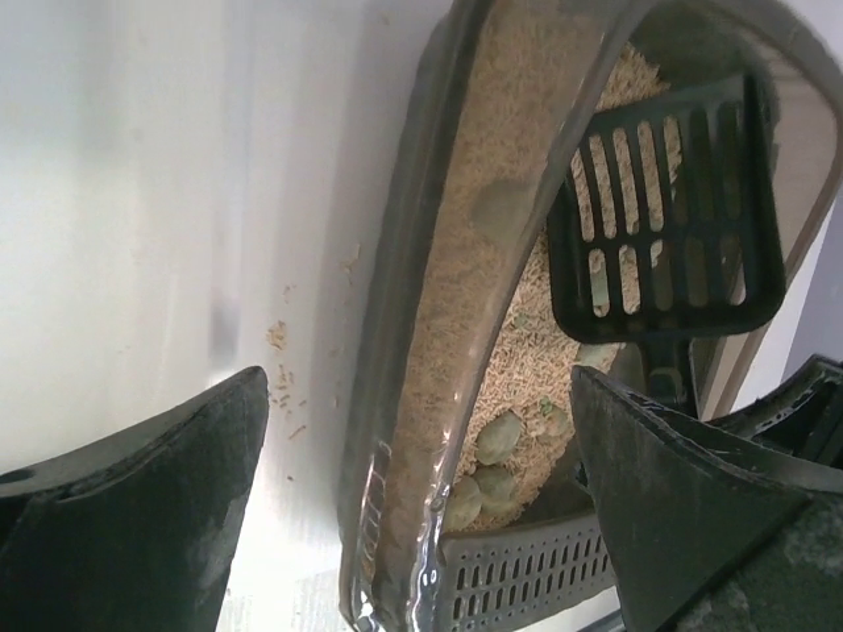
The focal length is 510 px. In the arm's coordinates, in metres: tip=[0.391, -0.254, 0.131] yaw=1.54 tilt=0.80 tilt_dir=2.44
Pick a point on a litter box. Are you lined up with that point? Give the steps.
Litter box: pixel (514, 71)
Where the gripper would land if it went straight down: (287, 300)
Error right in the picture ≈ 0.062 m
Error up in the picture ≈ 0.093 m
Picture right, in the arm's axes = (cos(yaw), sin(yaw)) = (cos(1.54), sin(1.54)) = (0.031, 1.000)
Picture up, in the arm's axes = (-sin(yaw), cos(yaw)) = (-1.000, 0.031)
Move = error right × picture right + error up × picture up = 0.062 × (0.031, 1.000) + 0.093 × (-1.000, 0.031) = (-0.091, 0.065) m
New position = tip + move = (0.391, -0.254) + (-0.091, 0.065) = (0.300, -0.189) m
Distance to move = √((-0.091)² + 0.065²) = 0.112 m
Lined up (within 0.02 m)? 0.112 ≥ 0.02, so no
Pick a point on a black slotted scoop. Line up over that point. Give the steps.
Black slotted scoop: pixel (665, 262)
Where the gripper would land if it went straight down: (287, 300)
Error right in the picture ≈ 0.156 m
Error up in the picture ≈ 0.016 m
Picture right, in the arm's axes = (cos(yaw), sin(yaw)) = (cos(1.54), sin(1.54)) = (0.031, 1.000)
Picture up, in the arm's axes = (-sin(yaw), cos(yaw)) = (-1.000, 0.031)
Move = error right × picture right + error up × picture up = 0.156 × (0.031, 1.000) + 0.016 × (-1.000, 0.031) = (-0.011, 0.156) m
New position = tip + move = (0.391, -0.254) + (-0.011, 0.156) = (0.380, -0.098) m
Distance to move = √((-0.011)² + 0.156²) = 0.156 m
Lined up to begin with (within 0.02 m)? 0.156 ≥ 0.02, so no
